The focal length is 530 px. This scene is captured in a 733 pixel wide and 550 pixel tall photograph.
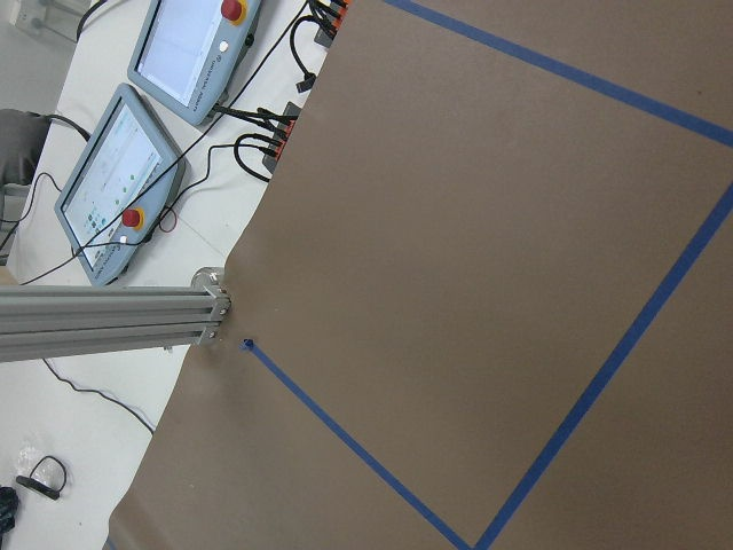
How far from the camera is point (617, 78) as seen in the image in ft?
1.368

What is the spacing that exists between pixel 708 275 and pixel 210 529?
599mm

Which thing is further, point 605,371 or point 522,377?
point 522,377

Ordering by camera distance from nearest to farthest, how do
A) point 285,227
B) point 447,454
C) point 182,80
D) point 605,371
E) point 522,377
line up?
point 605,371
point 522,377
point 447,454
point 285,227
point 182,80

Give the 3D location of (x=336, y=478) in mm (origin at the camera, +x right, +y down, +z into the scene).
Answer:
(-33, 213, 549)

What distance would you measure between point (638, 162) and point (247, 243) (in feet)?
1.361

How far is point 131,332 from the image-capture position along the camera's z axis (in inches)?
21.27

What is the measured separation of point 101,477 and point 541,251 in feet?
2.912

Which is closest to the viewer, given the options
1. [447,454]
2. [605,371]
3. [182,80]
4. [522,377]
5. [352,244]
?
[605,371]

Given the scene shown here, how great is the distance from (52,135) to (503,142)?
981mm

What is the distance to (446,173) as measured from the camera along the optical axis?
0.493 meters

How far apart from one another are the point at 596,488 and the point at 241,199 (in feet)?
1.916

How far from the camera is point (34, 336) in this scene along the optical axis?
46.2 centimetres

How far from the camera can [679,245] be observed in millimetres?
391

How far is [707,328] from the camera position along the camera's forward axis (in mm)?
380

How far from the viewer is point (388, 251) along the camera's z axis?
0.524m

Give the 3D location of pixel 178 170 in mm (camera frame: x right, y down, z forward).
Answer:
(-296, -161, 826)

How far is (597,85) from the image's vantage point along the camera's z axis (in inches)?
16.74

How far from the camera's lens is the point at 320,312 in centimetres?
56.6

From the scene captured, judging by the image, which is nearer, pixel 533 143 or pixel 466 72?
pixel 533 143

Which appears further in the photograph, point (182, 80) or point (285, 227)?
point (182, 80)

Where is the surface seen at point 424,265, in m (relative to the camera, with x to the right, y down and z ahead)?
(0.054, -0.008, 0.503)

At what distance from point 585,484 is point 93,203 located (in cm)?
88.1
